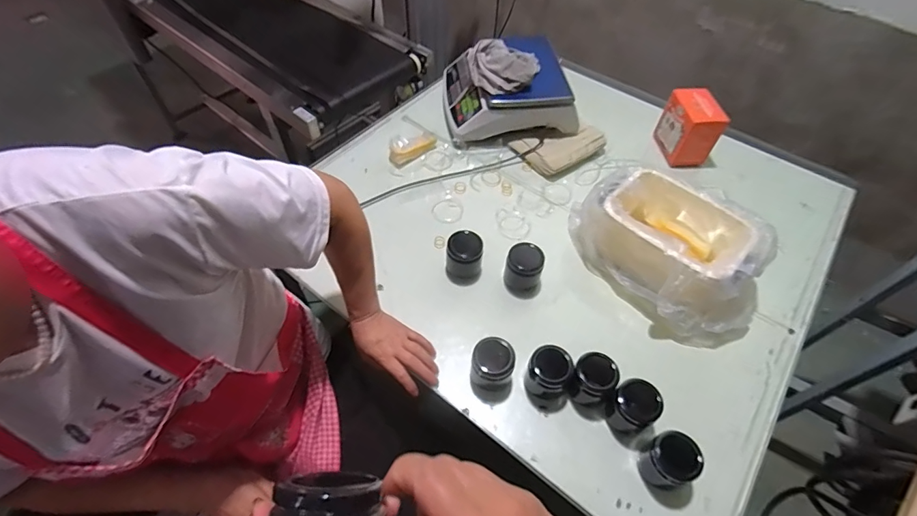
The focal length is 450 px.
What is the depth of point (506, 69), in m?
0.97
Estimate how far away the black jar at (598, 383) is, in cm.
68.3
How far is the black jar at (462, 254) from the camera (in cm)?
82.4
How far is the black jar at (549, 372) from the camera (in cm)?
69.3
